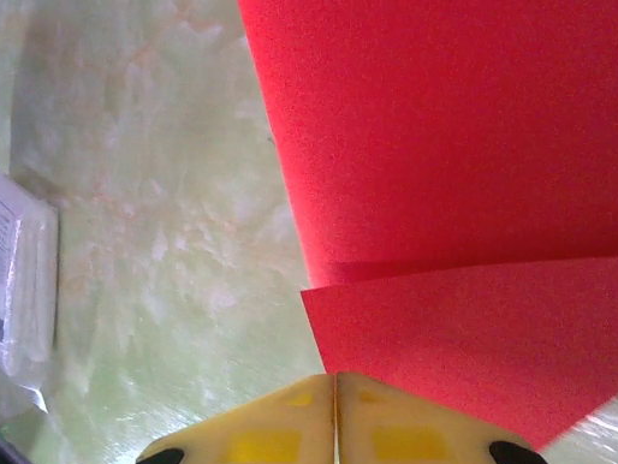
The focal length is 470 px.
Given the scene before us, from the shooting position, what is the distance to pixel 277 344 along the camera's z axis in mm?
160

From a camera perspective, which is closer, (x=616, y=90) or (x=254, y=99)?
(x=616, y=90)

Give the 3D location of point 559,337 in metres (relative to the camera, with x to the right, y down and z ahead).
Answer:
(0.055, 0.023, 0.101)

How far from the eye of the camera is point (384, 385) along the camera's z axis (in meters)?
0.08

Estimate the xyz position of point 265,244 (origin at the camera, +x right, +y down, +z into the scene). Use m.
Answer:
(-0.014, 0.004, 0.155)

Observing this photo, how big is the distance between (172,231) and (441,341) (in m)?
0.11

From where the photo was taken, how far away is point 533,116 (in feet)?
0.32

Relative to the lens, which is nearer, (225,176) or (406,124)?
(406,124)

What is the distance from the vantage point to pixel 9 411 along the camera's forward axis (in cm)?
34.3

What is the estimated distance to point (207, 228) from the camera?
172 millimetres

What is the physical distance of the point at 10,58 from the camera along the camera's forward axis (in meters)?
0.25

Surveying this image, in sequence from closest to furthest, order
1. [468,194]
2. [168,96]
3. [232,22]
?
[468,194] < [232,22] < [168,96]

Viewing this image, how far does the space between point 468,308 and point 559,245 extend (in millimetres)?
25

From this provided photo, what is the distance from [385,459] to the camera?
0.06m

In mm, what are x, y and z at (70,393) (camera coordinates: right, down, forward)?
(-135, 91, 272)

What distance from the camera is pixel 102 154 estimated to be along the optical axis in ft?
0.68

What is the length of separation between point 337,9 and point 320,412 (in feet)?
0.32

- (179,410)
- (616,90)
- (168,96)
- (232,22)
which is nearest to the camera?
(616,90)

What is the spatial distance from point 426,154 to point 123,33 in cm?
13.7

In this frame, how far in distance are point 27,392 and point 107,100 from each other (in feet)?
0.73

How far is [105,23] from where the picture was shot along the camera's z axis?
18.9cm

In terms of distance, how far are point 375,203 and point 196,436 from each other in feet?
0.24

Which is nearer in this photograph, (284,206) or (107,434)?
(284,206)
